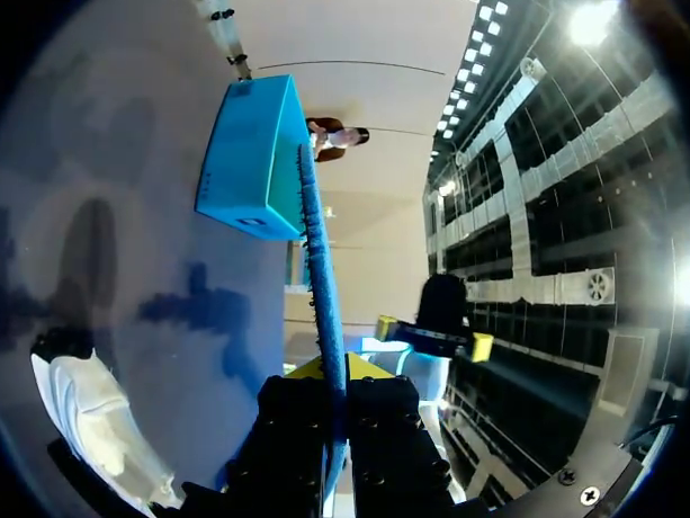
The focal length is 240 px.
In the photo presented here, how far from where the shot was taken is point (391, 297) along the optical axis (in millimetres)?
2393

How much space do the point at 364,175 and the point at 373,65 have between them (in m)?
1.319

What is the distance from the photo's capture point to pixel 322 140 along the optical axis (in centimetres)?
191.3

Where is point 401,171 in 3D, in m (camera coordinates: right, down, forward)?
(0.641, -0.991, 2.529)

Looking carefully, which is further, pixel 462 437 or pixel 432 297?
pixel 462 437

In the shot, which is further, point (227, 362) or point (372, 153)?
point (372, 153)

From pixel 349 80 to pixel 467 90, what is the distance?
4147mm

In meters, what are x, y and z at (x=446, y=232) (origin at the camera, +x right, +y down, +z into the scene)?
(3.034, -0.797, 6.655)

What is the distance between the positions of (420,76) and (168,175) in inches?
79.06

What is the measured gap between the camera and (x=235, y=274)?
532 mm

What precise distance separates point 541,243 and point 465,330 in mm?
4650

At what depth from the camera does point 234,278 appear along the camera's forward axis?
52.9 cm

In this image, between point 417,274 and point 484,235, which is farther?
point 484,235

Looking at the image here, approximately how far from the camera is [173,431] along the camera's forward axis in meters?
0.235

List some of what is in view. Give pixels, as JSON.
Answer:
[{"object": "insole", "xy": [321, 268]}]

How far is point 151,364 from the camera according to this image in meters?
0.229

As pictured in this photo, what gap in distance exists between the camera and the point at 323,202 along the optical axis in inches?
108.64

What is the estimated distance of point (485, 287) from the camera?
492.7cm
